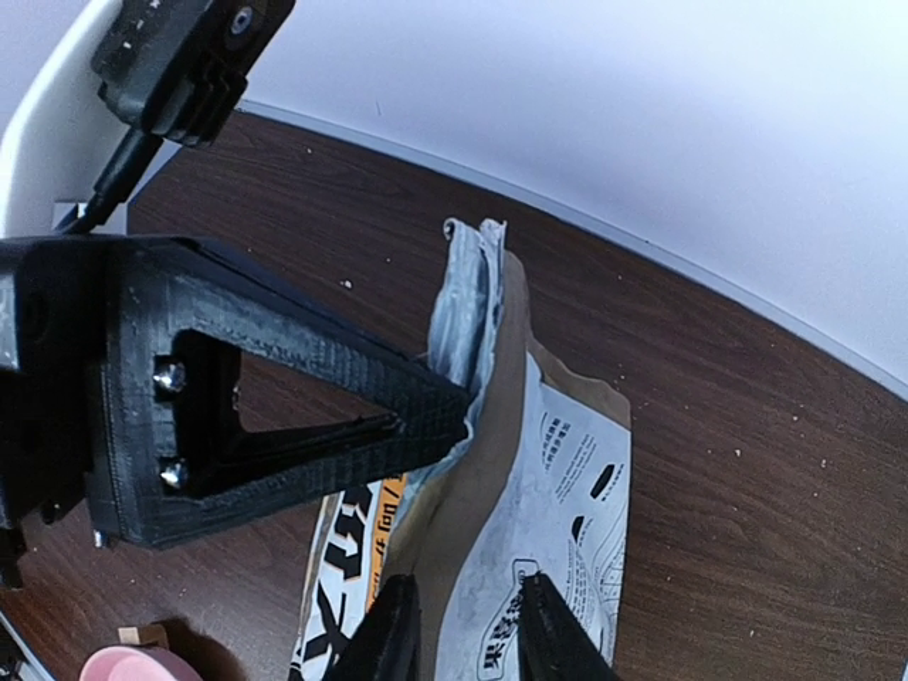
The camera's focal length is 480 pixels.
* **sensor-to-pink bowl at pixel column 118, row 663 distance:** 271 millimetres
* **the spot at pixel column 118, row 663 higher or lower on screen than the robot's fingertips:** lower
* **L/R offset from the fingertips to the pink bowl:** 293 millimetres left
